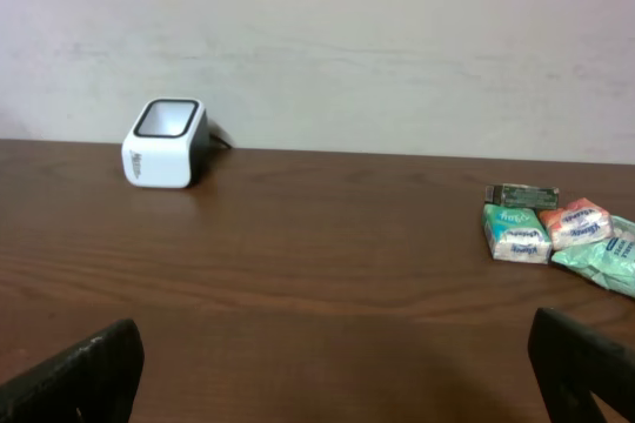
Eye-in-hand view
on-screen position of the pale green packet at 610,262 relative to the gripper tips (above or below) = above
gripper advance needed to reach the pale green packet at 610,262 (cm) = 22.5
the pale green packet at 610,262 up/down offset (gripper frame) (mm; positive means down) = 117
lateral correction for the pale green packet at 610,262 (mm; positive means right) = 259
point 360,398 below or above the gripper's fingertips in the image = below
